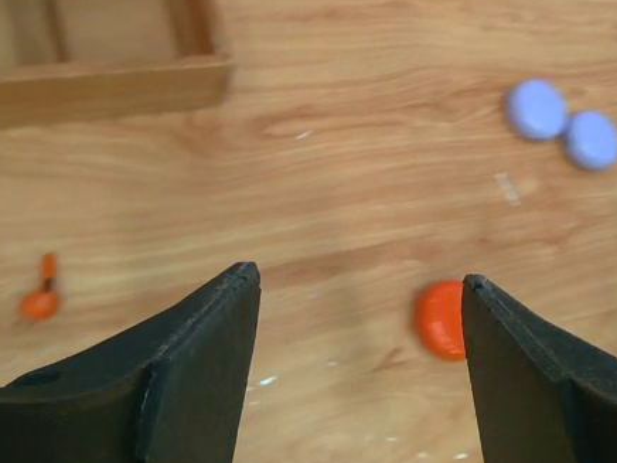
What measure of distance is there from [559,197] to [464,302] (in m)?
0.308

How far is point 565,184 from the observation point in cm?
41.2

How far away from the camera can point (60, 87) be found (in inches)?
10.84

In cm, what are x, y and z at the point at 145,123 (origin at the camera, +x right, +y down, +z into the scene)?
(-9.3, -6.2, 32.5)

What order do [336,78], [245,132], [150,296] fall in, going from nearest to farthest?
[150,296] < [245,132] < [336,78]

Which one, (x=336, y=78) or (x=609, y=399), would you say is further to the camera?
(x=336, y=78)

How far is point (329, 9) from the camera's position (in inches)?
15.39

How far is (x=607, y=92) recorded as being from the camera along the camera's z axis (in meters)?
0.460

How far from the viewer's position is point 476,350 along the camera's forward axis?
12.7 cm

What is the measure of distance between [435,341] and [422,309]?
2.0cm

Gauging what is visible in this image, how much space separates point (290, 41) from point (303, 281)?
16.4 cm

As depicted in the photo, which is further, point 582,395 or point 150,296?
point 150,296

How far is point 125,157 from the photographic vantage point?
31.6 centimetres

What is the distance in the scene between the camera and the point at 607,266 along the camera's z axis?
40.1 cm

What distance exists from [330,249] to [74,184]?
14.6 centimetres

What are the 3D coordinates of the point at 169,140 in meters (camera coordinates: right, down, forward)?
(-0.080, -0.053, 0.326)

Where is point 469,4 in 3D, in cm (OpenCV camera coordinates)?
(13.2, -18.6, 43.7)

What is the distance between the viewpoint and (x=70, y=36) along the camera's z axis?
1.058 ft

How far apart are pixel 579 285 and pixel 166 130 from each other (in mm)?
303

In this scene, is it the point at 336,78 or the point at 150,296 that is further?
the point at 336,78

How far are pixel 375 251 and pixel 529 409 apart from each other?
261mm

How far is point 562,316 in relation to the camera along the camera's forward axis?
0.375 m

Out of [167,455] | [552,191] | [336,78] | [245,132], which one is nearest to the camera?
[167,455]
